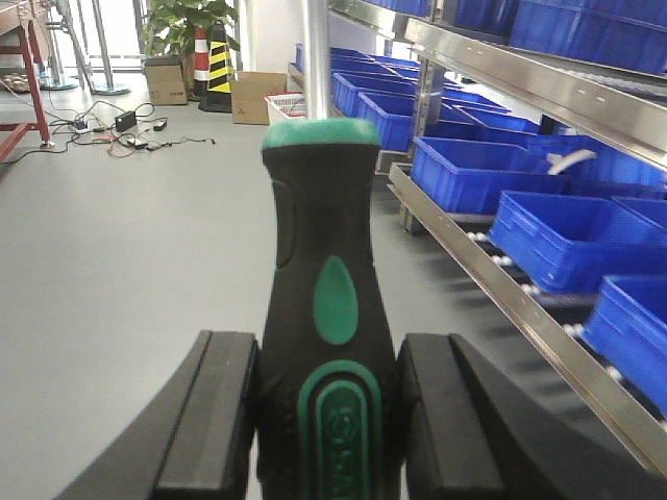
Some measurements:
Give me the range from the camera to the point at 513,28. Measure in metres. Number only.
1.90

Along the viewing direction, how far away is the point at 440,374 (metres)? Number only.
0.10

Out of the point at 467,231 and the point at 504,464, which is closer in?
point at 504,464

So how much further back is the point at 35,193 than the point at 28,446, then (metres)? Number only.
1.23

